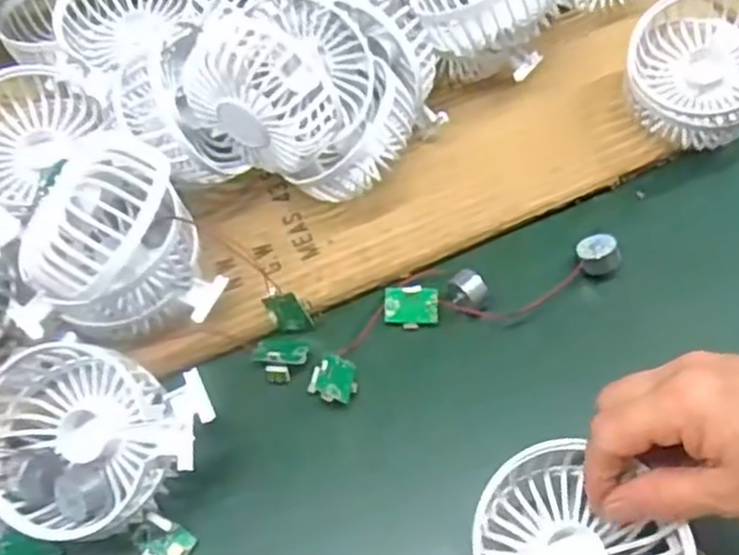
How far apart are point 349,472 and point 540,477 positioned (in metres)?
0.11

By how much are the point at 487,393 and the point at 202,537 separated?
0.17 meters

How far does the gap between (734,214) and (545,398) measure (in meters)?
0.17

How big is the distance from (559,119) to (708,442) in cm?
27.3

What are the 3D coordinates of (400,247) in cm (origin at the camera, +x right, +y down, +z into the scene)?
(1.9, -1.8, 44.3)

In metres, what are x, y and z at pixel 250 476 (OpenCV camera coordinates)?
(-0.062, 0.105, 0.394)

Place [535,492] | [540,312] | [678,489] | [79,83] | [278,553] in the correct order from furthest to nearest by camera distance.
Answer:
1. [79,83]
2. [540,312]
3. [278,553]
4. [535,492]
5. [678,489]

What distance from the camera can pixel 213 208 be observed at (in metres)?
0.47

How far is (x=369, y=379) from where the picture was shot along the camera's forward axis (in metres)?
0.41

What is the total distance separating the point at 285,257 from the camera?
1.464 ft

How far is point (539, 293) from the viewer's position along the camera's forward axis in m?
0.42

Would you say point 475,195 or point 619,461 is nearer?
point 619,461

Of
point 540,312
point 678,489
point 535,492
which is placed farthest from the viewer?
point 540,312

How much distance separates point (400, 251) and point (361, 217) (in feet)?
0.11

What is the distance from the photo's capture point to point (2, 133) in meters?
0.48

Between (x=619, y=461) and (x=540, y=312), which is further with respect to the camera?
(x=540, y=312)

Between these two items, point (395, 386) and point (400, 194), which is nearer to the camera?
point (395, 386)

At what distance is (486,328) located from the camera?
1.372ft

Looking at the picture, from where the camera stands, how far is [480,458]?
40.2 cm

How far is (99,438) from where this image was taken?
36.9cm

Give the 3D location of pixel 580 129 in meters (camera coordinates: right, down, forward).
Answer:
(0.138, -0.097, 0.480)

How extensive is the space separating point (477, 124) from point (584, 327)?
15.6cm

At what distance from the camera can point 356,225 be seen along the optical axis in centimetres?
45.1
